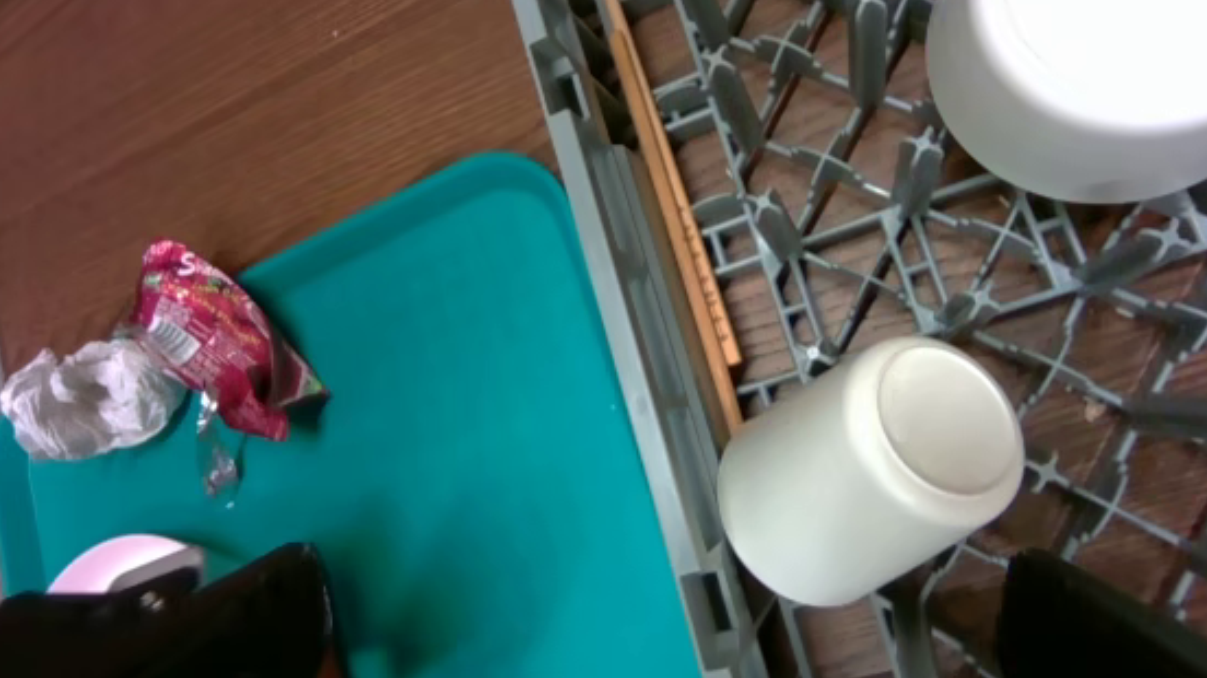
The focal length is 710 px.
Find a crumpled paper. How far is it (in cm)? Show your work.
Pixel: (75, 399)
Edge pixels: (80, 349), (105, 453)
Apparent size = sqrt((105 - 80)^2 + (453 - 349)^2) = 107 px
True size: about 5.9 cm
Depth = focal length * true size / apparent size = 710 * 5.9 / 107 = 39.1 cm
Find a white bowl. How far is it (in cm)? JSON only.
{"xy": [1129, 44], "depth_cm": 20.4}
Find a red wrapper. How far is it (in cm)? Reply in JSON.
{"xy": [208, 340], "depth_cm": 37.8}
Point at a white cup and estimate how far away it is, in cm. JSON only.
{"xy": [864, 471], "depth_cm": 19.1}
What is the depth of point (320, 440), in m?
0.383
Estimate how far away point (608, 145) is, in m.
0.276
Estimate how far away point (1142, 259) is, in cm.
23.7
